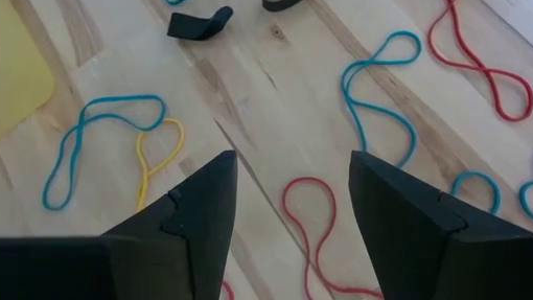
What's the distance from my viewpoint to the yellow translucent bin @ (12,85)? 10.5 inches, roughly.
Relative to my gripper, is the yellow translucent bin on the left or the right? Looks like left.
